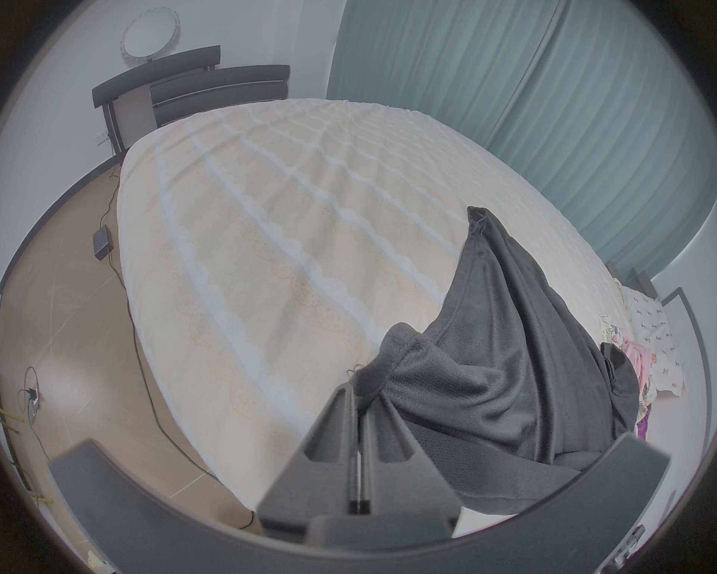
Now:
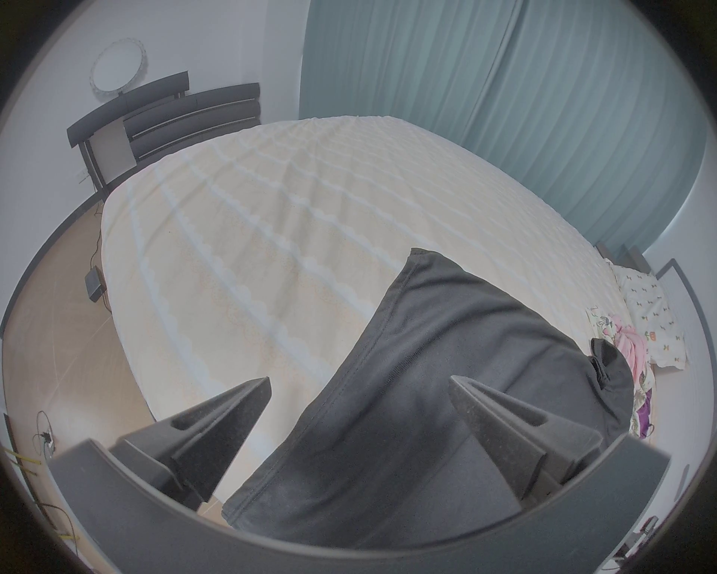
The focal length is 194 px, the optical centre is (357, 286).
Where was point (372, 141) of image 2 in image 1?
[403, 128]
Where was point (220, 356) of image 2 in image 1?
[241, 288]
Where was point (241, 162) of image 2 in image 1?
[275, 125]
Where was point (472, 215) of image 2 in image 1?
[498, 207]
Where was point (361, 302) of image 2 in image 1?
[399, 255]
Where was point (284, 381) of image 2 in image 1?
[317, 321]
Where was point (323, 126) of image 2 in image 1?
[355, 108]
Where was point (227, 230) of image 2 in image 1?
[261, 176]
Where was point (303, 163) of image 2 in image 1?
[337, 133]
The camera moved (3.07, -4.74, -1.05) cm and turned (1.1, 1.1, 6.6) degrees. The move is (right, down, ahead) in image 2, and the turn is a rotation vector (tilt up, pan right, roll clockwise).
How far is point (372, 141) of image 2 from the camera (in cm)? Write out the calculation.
Same point in image 1: (403, 128)
Lens distortion: too large to triangulate
Depth: about 53.4 cm
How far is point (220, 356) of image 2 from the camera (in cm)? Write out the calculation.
Same point in image 1: (241, 288)
Lens distortion: too large to triangulate
Depth: about 14.4 cm
